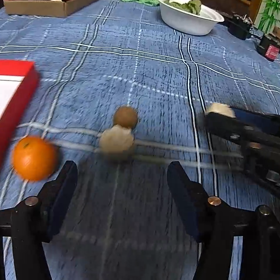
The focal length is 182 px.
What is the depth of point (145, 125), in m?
0.169
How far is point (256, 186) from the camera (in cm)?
13.1
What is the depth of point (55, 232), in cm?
6.7
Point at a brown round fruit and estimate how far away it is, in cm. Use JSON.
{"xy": [125, 116], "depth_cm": 15.0}
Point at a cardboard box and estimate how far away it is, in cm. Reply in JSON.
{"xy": [58, 7], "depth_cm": 31.6}
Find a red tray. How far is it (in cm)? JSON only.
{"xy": [26, 86], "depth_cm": 16.6}
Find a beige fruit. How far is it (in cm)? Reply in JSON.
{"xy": [116, 142], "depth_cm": 13.6}
